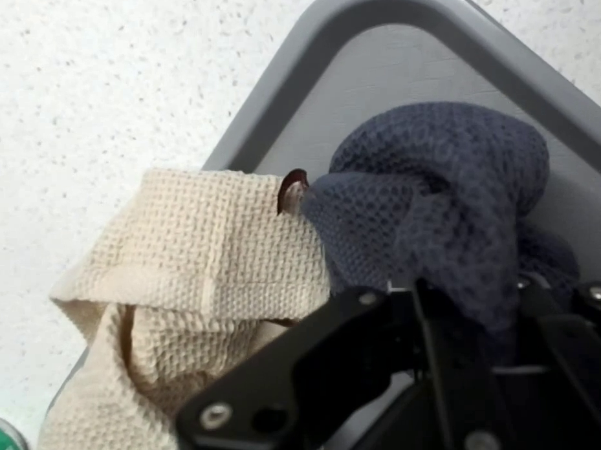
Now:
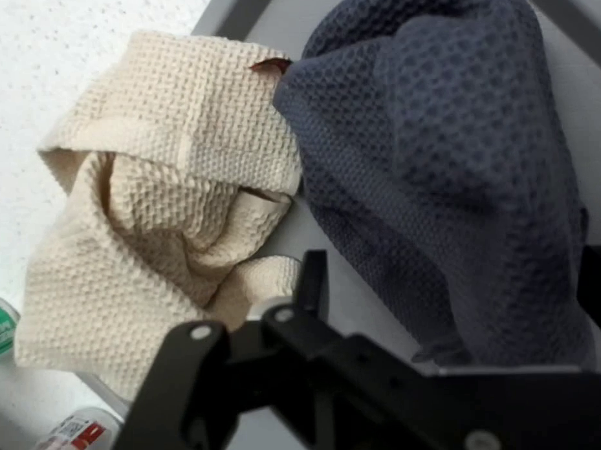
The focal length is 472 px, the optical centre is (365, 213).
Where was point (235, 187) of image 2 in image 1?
[259, 320]
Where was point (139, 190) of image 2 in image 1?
[163, 342]
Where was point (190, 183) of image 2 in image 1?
[214, 327]
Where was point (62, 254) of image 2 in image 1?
[80, 415]
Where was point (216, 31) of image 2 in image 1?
[231, 162]
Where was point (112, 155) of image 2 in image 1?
[133, 306]
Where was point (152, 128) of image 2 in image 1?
[174, 276]
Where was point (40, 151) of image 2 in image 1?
[55, 299]
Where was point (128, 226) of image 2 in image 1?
[152, 380]
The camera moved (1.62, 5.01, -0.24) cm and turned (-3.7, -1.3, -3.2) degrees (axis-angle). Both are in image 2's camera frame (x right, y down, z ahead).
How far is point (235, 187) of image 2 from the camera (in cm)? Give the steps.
Match in image 1: (259, 320)
Lens distortion: small
Without the rotation = (259, 320) rotated by (3.7, 1.3, 3.2) degrees = (267, 282)
Shift in y = 282 - 187 = 95 px
Pixels from centre = 282 - 213 = 69 px
Depth = (focal length · move down - pixels from centre · move ahead) / shift = (472 · 5.01 - 69 · (-0.24)) / 95 = (2364.72 - (-16.56)) / 95 = 2381.28 / 95 = 25.1 cm
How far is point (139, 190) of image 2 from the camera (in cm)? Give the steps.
Match in image 1: (163, 342)
Lens distortion: small
Without the rotation = (163, 342) rotated by (3.7, 1.3, 3.2) degrees = (173, 298)
Shift in y = 298 - 190 = 108 px
Pixels from centre = 298 - 213 = 85 px
Depth = (focal length · move down - pixels from centre · move ahead) / shift = (472 · 5.01 - 85 · (-0.24)) / 108 = (2364.72 - (-20.4)) / 108 = 2385.12 / 108 = 22.1 cm
